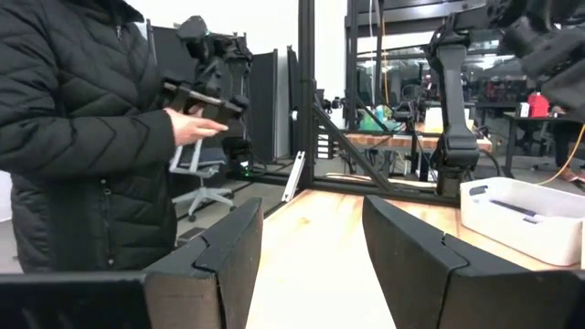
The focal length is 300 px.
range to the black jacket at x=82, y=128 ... 0.422 metres
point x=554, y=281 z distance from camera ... 0.039 metres
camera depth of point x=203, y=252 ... 0.065 metres
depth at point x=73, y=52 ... 0.457 metres
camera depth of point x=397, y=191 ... 0.737 metres
